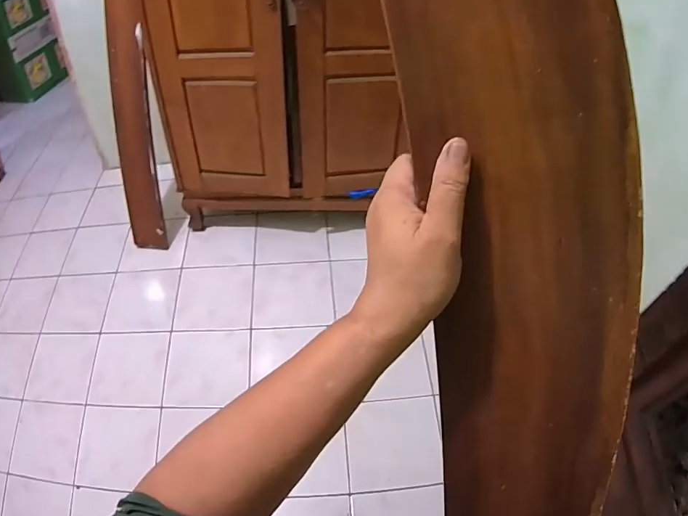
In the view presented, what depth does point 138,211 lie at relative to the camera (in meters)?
1.582

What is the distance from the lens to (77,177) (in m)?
1.962

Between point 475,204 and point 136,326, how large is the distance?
4.827ft

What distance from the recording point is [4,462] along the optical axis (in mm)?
1026

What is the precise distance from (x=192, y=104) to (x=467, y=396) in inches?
51.58

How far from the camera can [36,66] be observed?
97.43 inches

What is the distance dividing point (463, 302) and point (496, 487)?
0.554 feet

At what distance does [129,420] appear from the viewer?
1253 mm

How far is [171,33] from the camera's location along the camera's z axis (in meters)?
1.150

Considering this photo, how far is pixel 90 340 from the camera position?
1391 millimetres

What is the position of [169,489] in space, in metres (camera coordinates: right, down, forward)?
(-0.114, 0.153, 0.250)

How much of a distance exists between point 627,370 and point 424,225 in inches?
7.66

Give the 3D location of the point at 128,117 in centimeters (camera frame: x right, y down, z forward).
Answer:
(-76.0, -50.8, 140.2)

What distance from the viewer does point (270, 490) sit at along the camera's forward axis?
0.259m

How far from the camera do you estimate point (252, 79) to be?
1247 millimetres

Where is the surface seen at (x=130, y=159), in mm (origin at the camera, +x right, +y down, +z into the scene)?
(-768, -364, 1464)
